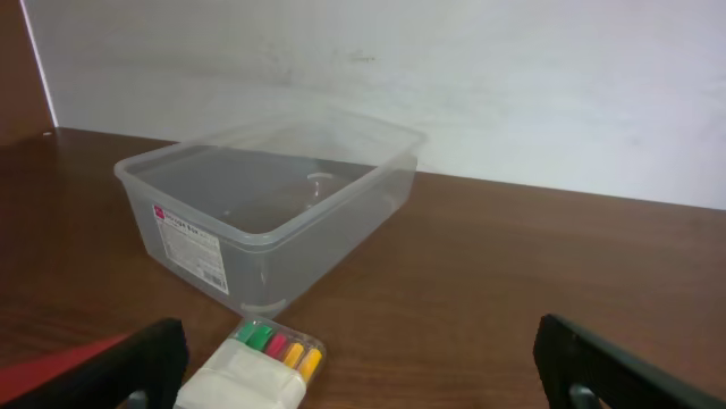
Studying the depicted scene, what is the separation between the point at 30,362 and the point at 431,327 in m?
0.30

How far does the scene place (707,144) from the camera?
57.7cm

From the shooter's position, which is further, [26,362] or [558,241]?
[558,241]

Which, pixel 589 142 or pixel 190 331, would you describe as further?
pixel 589 142

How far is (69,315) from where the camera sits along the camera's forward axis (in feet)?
0.97

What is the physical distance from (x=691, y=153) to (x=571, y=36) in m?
0.29

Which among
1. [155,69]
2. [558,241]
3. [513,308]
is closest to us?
[513,308]

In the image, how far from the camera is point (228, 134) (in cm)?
43.2

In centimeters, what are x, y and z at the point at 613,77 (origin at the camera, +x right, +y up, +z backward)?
(37.0, 18.9, -54.2)

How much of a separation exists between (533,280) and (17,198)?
0.61 meters

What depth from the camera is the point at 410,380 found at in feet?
0.92

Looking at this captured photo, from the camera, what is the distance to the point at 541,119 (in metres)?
0.58

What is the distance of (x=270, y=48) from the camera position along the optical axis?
56.0 cm

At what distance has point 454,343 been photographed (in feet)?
1.03

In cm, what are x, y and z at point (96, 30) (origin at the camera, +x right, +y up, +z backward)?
(-41.5, 27.3, -56.7)

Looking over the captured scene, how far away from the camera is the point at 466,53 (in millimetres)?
543

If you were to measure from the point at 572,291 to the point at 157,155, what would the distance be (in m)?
0.45

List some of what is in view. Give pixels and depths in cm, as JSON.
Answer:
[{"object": "container", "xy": [272, 206], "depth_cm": 47.9}]
